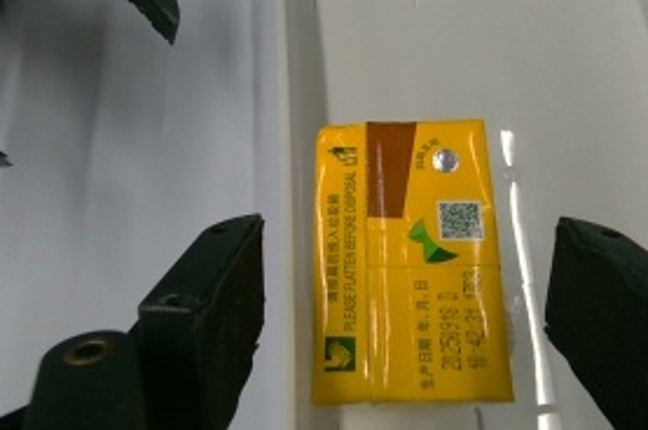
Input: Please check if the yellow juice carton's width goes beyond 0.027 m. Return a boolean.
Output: True
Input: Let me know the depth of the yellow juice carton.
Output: ~0.109 m.
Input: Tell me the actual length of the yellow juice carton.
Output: ~0.063 m.
